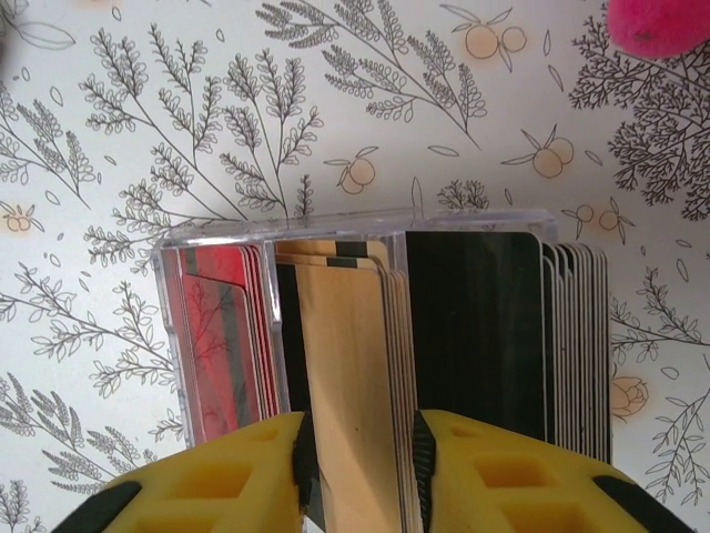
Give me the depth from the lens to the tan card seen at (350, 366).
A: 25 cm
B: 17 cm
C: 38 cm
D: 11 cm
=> D
